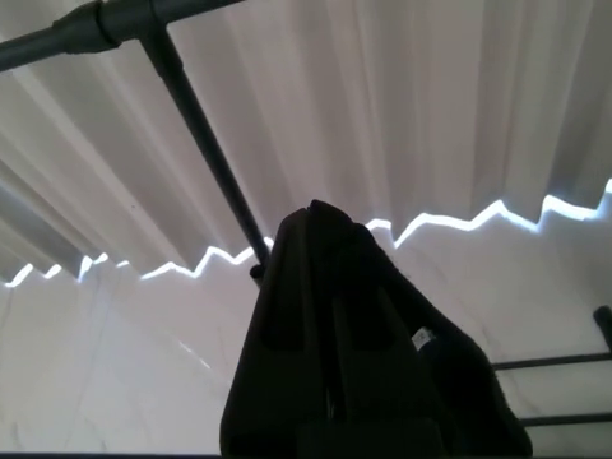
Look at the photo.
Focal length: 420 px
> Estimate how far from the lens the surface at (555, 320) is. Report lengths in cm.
117.3cm
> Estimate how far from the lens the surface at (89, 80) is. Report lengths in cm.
95.2cm
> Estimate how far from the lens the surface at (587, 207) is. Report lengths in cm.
132.7cm
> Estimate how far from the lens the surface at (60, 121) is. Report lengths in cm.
104.4cm
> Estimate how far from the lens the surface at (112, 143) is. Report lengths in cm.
111.5cm
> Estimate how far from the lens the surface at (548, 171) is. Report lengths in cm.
121.5cm
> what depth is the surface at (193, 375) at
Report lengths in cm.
129.2cm
